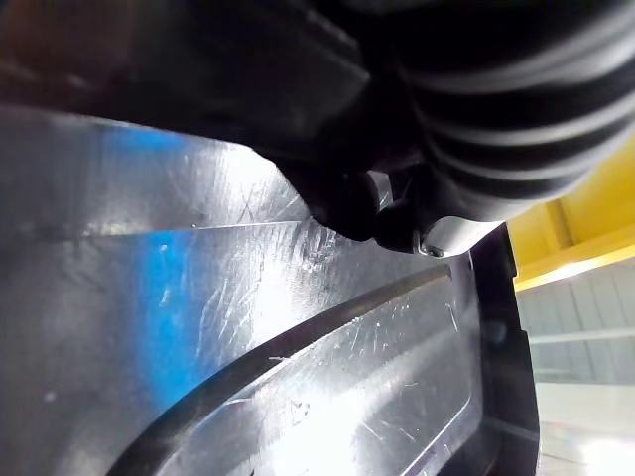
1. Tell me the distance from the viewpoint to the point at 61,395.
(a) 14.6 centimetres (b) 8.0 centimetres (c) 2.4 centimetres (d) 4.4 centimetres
b
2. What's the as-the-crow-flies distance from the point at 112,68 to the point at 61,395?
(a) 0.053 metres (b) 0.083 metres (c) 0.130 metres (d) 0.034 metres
b
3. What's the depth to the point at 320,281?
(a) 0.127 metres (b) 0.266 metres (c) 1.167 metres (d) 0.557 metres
a
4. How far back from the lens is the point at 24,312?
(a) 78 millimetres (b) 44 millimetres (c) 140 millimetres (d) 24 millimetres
a
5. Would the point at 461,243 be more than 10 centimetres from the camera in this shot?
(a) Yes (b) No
b
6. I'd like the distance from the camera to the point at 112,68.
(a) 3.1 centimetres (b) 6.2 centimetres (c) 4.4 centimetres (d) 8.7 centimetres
b
